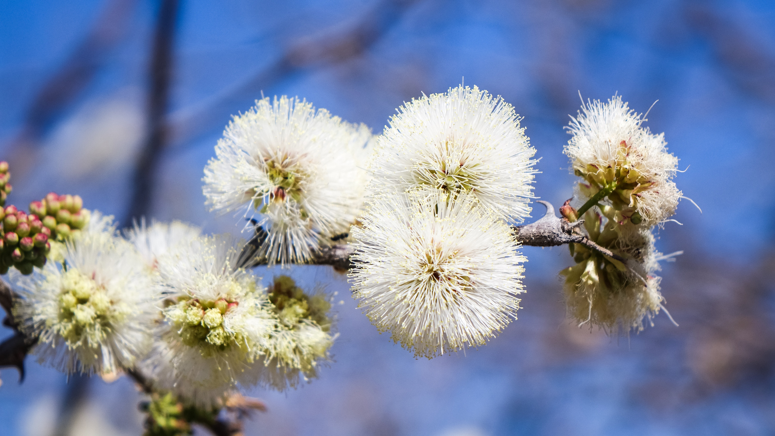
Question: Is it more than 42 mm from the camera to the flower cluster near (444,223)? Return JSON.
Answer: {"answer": true}

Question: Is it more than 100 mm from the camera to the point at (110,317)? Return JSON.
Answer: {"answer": false}

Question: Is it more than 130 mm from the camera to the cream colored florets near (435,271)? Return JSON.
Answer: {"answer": false}

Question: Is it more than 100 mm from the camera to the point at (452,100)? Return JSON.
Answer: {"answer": false}

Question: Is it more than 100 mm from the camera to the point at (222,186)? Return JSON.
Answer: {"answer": false}

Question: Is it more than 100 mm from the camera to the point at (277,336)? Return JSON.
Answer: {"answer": false}

